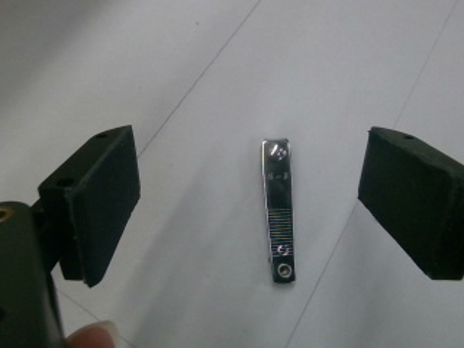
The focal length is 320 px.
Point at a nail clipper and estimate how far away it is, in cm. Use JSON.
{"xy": [277, 209], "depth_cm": 12.5}
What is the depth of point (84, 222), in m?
0.075
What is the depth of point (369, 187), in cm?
10.5
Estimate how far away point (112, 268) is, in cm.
12.5
